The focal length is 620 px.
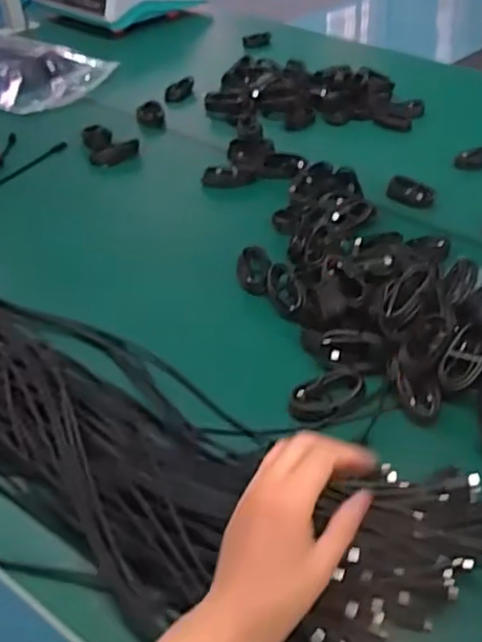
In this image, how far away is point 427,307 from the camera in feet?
2.055

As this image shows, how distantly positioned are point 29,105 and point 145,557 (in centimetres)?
89.5

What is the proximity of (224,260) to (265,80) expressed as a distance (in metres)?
0.467

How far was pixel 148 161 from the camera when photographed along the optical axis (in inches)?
38.90

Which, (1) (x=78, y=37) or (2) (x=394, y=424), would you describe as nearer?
(2) (x=394, y=424)

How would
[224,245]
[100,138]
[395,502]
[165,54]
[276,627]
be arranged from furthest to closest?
[165,54], [100,138], [224,245], [395,502], [276,627]

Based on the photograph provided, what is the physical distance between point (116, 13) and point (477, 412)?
1.189 metres

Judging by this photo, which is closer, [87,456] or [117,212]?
[87,456]

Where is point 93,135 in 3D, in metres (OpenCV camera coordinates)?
(-0.218, -0.292, 1.009)

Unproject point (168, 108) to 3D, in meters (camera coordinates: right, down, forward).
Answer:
(-0.117, -0.372, 1.097)

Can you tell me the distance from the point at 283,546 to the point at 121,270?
0.509 m

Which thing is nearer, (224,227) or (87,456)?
(87,456)

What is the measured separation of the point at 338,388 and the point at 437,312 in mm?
132

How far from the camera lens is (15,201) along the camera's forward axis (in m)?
0.901

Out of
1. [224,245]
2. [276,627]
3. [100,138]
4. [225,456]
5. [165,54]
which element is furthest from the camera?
[165,54]

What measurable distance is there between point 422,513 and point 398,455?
7.9 centimetres

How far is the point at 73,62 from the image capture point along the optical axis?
1.198m

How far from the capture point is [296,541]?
1.193 feet

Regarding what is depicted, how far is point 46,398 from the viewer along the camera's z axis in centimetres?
56.6

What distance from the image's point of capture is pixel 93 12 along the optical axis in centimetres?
141.0

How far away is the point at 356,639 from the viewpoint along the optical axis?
433 mm

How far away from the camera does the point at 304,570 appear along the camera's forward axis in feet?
1.188

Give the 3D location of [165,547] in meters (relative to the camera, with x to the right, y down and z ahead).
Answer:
(-0.048, 0.160, 0.479)
